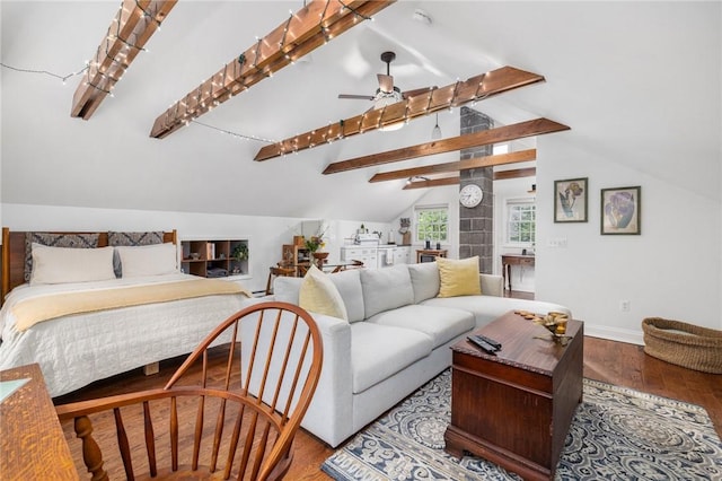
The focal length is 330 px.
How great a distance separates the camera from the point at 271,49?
6.98ft

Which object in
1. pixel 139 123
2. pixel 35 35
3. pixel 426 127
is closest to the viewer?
pixel 35 35

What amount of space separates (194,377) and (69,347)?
0.85 meters

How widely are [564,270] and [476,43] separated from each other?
291 centimetres

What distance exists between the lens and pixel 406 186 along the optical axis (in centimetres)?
771

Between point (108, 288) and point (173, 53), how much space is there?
2152 mm

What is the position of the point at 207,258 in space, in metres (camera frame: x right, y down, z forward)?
(-2.38, 0.27, 5.04)

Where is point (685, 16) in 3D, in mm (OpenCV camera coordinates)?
(1281, -884, 1287)

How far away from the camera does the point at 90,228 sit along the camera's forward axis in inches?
160

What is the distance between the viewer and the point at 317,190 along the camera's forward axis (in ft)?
19.9

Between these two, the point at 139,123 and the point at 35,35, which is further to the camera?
the point at 139,123

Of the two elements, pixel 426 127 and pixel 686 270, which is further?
pixel 426 127

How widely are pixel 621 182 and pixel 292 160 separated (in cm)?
427

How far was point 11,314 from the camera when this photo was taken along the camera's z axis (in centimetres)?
227

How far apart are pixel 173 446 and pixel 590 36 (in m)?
2.42

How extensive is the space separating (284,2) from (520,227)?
5964mm

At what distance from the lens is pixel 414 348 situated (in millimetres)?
2172

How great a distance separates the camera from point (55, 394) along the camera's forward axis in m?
2.09

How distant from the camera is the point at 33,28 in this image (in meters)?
2.24

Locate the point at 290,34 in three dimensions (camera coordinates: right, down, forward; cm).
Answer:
(-43, -125, 198)

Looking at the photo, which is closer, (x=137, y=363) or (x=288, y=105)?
(x=137, y=363)

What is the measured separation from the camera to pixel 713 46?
1397 millimetres

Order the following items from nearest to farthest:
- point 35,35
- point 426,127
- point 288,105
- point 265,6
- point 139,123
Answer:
point 35,35 < point 265,6 < point 139,123 < point 288,105 < point 426,127
